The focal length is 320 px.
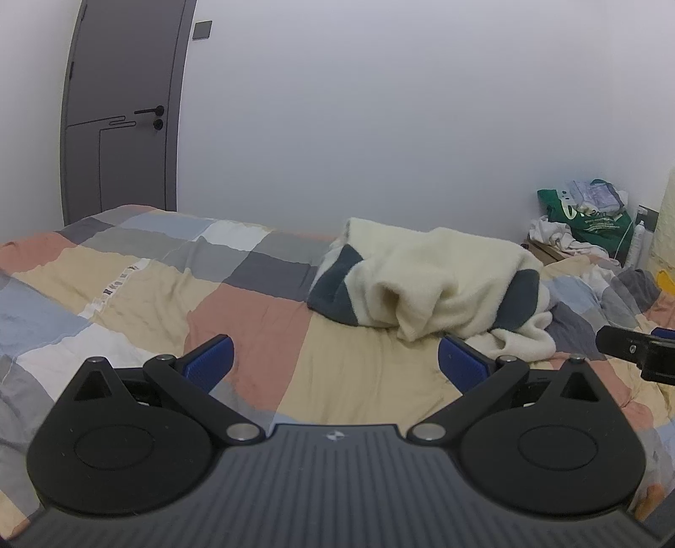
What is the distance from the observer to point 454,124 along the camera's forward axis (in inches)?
42.42

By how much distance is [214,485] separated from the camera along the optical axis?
4.3 centimetres

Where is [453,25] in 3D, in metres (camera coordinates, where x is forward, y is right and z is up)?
(0.902, 0.461, 0.949)

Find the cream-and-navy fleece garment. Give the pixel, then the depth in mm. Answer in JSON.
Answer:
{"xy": [438, 290], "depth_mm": 355}

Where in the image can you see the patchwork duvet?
(253, 321)

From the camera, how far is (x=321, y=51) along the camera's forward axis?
1003mm

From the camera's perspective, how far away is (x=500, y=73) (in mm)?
962

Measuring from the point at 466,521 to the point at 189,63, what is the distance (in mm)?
1518

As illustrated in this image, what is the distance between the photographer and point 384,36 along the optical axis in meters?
0.957

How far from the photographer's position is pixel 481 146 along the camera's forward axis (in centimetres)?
110.0

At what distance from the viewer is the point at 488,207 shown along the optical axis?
47.10 inches

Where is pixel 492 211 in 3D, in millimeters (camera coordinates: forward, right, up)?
(1203, 657, 235)

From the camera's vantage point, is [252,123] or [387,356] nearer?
[387,356]

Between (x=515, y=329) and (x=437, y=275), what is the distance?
179 millimetres

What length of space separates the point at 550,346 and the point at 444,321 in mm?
202

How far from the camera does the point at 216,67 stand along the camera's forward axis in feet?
3.439

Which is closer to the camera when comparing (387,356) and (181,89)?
(387,356)

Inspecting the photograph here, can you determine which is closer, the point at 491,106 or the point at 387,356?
the point at 387,356

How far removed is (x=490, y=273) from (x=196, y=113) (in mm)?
1278
